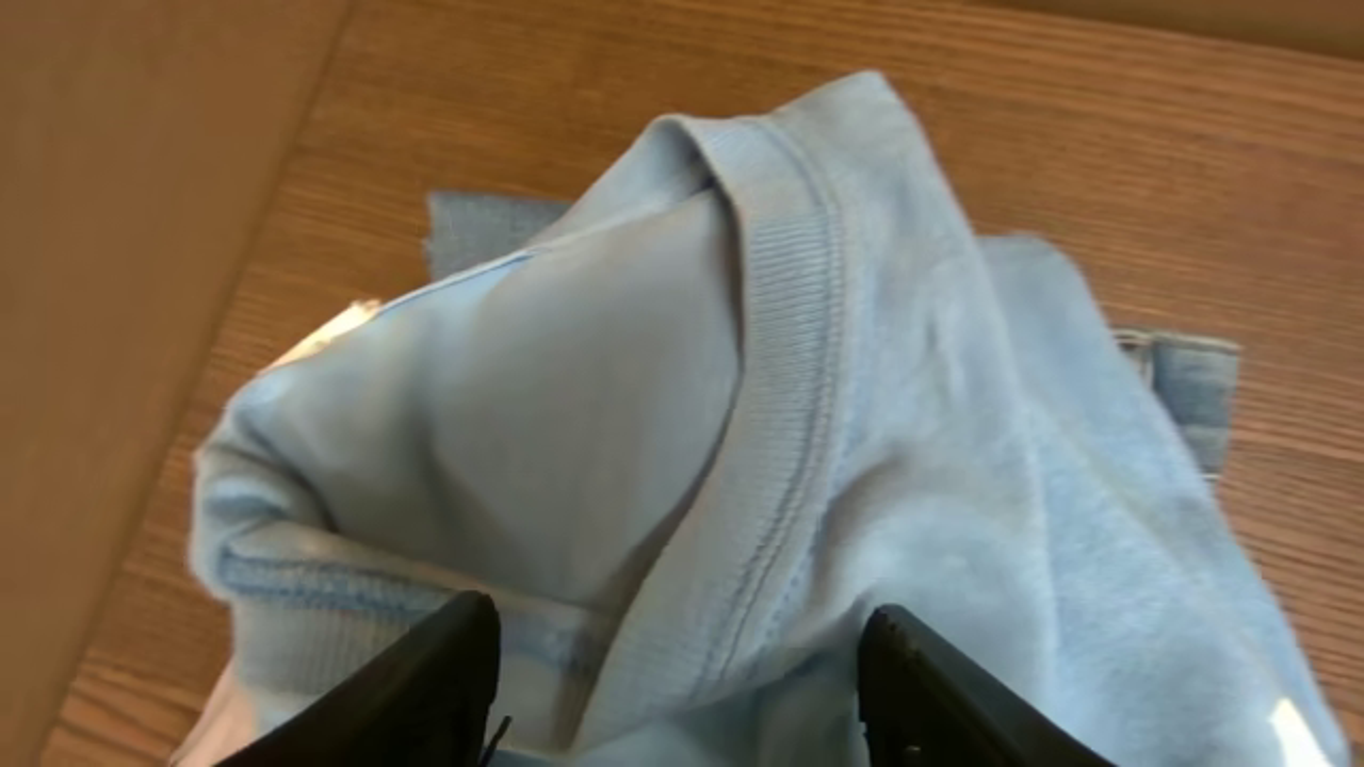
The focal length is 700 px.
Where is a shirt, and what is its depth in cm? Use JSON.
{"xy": [896, 365], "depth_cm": 11.1}
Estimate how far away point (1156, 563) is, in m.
0.098
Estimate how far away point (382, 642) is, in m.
0.109
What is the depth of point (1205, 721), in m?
0.090
